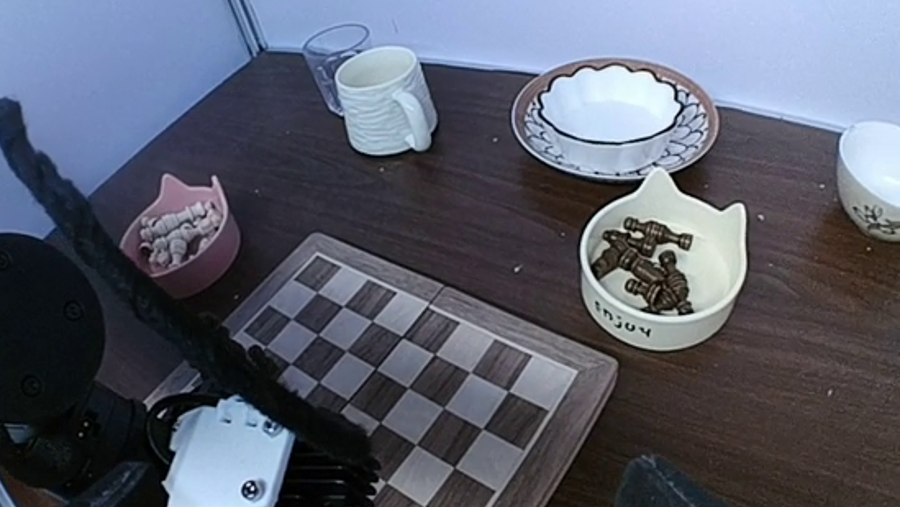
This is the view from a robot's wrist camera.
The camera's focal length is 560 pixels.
Q1. how wide the white mug is?
A1. 3.6 in.

Q2. Which would the camera see as farther away: the cream cat bowl at pixel x=715, y=261 or the white bowl at pixel x=610, y=114?
A2. The white bowl.

Q3. Depth of the white mug from the viewer?
A3. 21.6 in.

